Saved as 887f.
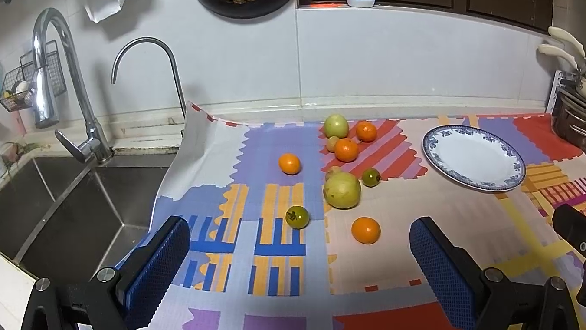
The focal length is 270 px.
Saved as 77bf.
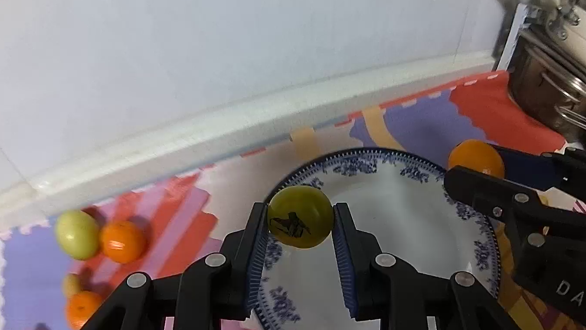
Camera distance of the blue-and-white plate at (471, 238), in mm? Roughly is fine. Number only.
191
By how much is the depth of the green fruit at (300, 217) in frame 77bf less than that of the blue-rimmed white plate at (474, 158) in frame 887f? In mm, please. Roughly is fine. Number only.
317
